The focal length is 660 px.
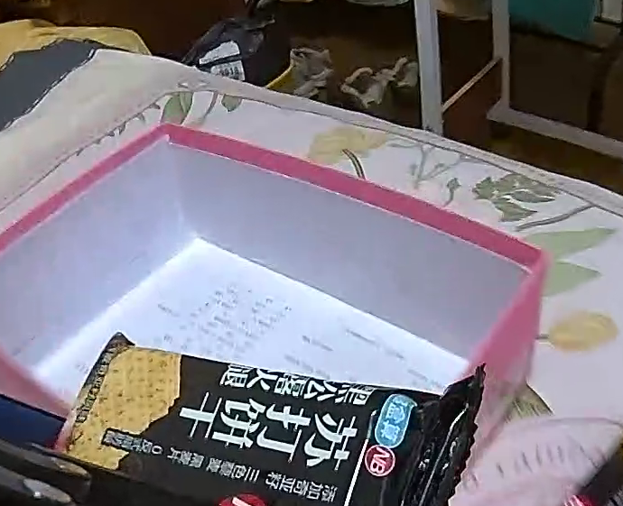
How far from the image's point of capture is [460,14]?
1.473m

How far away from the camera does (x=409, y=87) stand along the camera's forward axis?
1.530 metres

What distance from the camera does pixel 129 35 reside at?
111.8cm

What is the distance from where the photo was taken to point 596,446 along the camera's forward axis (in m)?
0.350

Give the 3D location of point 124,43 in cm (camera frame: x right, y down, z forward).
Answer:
(-30.8, -37.0, 108.9)

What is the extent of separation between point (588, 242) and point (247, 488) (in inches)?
16.45

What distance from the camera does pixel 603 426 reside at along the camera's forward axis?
1.180 ft

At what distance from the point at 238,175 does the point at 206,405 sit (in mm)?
313

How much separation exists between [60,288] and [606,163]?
1.172m

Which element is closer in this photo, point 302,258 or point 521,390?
point 521,390

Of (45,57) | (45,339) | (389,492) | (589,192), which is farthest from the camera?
(45,57)

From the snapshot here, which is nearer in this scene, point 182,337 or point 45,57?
point 182,337

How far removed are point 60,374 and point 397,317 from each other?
23.4cm

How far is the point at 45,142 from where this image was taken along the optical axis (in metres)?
0.755

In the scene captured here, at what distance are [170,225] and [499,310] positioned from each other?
26.3 centimetres

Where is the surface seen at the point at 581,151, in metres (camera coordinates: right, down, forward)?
(0.563, -0.229, 1.323)

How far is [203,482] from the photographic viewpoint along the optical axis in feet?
0.458

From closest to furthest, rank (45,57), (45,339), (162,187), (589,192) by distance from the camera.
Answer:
1. (45,339)
2. (162,187)
3. (589,192)
4. (45,57)

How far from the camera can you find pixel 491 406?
1.080ft

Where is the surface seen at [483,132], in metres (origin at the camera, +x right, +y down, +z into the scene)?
(0.357, -0.259, 1.360)

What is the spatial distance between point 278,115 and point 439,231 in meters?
0.379

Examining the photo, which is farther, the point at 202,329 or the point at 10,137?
the point at 10,137

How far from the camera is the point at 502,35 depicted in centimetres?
126.7
